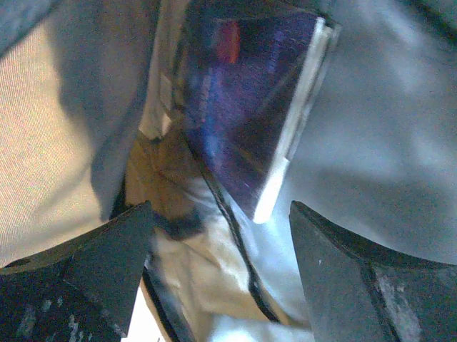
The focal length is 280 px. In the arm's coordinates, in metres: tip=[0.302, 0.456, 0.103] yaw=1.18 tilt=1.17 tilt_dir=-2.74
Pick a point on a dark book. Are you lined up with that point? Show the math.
Dark book: at (245, 137)
Where the gripper would land, going straight down: (319, 191)
Gap right in the image ≈ -0.069 m
Gap up in the image ≈ 0.034 m
Image right, in the arm's axes = (cos(yaw), sin(yaw)) = (cos(1.18), sin(1.18)) = (0.381, 0.925)
Image up, in the arm's axes = (-sin(yaw), cos(yaw)) = (-0.925, 0.381)
Move = gap right * image right + gap up * image up = -0.069 * (0.381, 0.925) + 0.034 * (-0.925, 0.381) = (-0.058, -0.051) m
Goal = tip + move = (0.302, 0.456) + (-0.058, -0.051) = (0.244, 0.405) m
Length of the move = sqrt((-0.058)^2 + (-0.051)^2) = 0.077 m
Lined up (within 0.02 m)? 0.077 >= 0.02, so no
